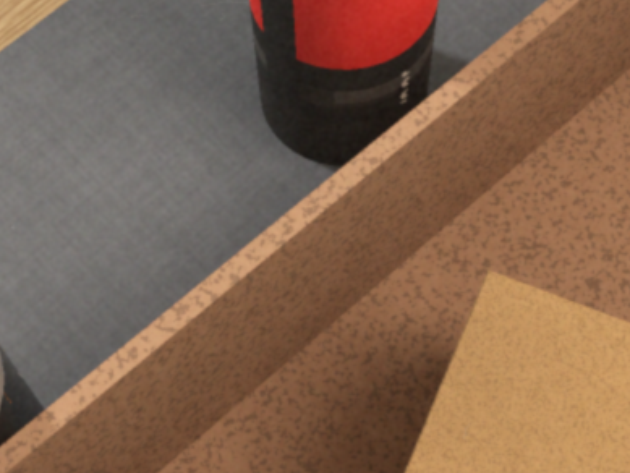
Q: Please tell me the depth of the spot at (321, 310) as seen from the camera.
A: Around 54.4 cm.
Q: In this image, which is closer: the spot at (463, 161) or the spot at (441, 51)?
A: The spot at (463, 161).
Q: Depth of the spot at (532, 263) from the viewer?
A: Around 57.8 cm.
